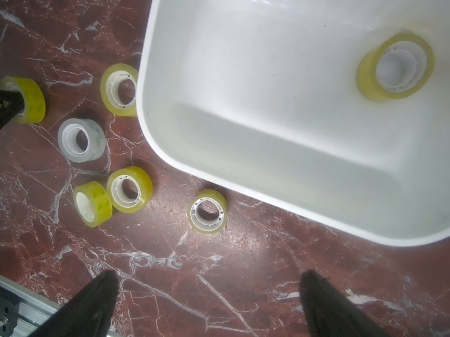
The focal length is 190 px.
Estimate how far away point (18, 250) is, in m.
0.28
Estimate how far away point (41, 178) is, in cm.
25.6
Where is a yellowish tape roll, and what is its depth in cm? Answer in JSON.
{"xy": [395, 68], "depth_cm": 16.7}
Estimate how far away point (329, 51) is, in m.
0.17
